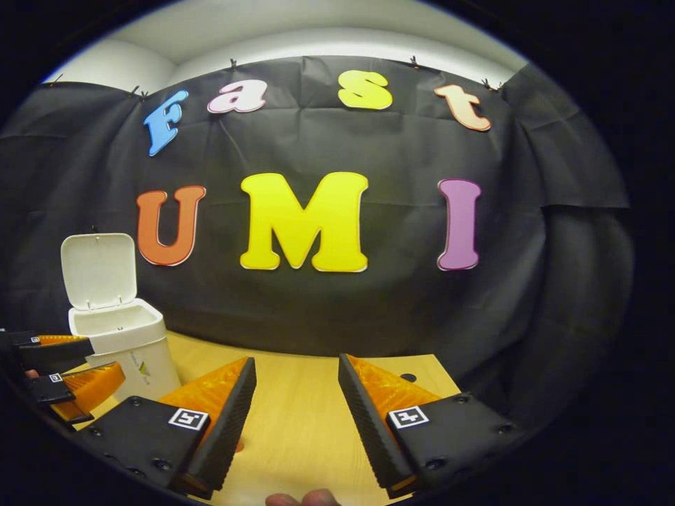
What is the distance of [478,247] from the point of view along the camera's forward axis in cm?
60.6

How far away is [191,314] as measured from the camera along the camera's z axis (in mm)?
616

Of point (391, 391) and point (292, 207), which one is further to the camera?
point (292, 207)

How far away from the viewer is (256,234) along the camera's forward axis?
599mm

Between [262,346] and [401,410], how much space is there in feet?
2.318

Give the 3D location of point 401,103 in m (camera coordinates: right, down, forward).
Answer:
(0.256, -0.593, 0.606)

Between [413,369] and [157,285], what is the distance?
0.937 meters

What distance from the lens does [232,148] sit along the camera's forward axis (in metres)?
0.585

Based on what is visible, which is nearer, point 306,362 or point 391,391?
point 391,391

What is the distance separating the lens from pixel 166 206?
1.892ft

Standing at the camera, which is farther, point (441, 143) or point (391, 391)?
point (441, 143)

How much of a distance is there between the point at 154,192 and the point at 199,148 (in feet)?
0.801

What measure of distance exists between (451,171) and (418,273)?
37.4 centimetres

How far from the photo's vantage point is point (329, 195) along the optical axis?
1.949 ft

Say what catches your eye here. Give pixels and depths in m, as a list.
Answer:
- garbage bin (124,344): 0.215 m

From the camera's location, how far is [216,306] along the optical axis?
2.016 feet

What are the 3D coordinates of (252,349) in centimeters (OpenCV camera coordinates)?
(-28.2, 38.0, 66.7)

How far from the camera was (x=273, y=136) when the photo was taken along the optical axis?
1.935 feet
